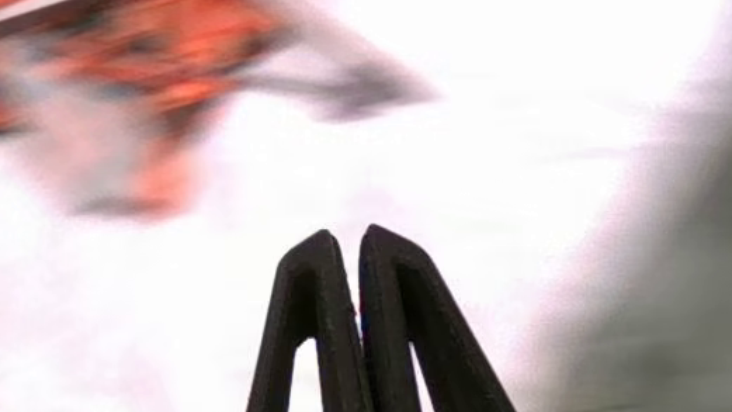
Under 1.3 m from the camera, point (349, 197)? Answer yes or no.
=> yes
Point (246, 196) further away than the point at (56, 44)? Answer yes or no.
=> no
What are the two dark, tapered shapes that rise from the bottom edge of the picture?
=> The gripper's fingers
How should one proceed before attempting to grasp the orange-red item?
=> Obtain a sharper view first
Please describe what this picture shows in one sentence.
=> A pair of dark gripper fingers points into a bright, mostly white scene, with a blurred orange-red and grey object at the upper left and a grey area along the right side.
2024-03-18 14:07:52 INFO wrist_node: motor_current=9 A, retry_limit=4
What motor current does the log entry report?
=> 9 A
What's the length of the vector from point (627, 117) to the point at (56, 44)? Roughly is fine.
=> 0.52 m
